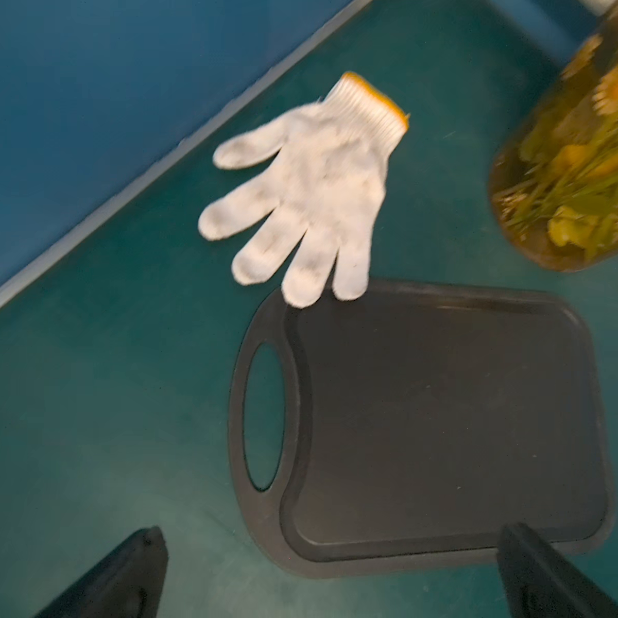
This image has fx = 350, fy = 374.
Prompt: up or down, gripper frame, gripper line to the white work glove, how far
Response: 51mm up

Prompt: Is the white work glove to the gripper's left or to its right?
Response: left

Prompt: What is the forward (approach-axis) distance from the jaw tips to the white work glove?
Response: roughly 231mm

